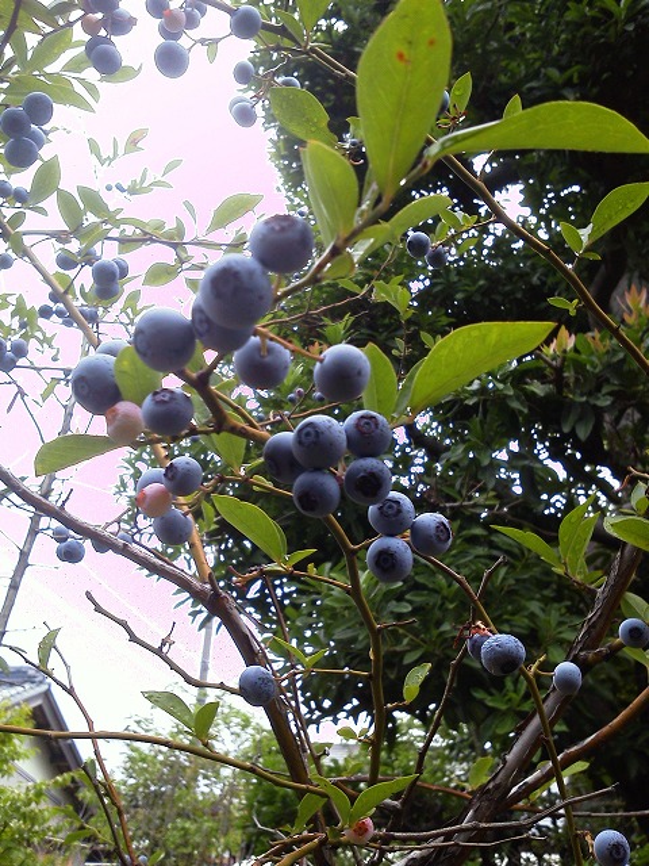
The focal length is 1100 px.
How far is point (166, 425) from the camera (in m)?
0.262
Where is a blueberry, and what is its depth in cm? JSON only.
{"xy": [235, 291], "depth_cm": 23.2}
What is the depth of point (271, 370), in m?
0.264
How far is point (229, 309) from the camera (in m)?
0.233
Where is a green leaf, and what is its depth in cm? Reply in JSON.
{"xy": [472, 356], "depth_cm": 28.4}
